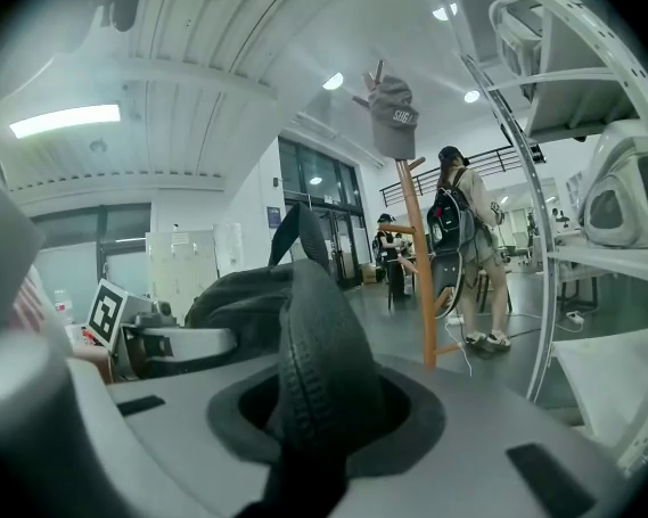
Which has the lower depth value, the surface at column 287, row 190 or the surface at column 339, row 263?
surface at column 287, row 190

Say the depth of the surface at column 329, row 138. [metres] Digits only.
4.61

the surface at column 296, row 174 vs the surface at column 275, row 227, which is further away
surface at column 296, row 174

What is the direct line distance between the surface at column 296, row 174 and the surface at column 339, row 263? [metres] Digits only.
2.66

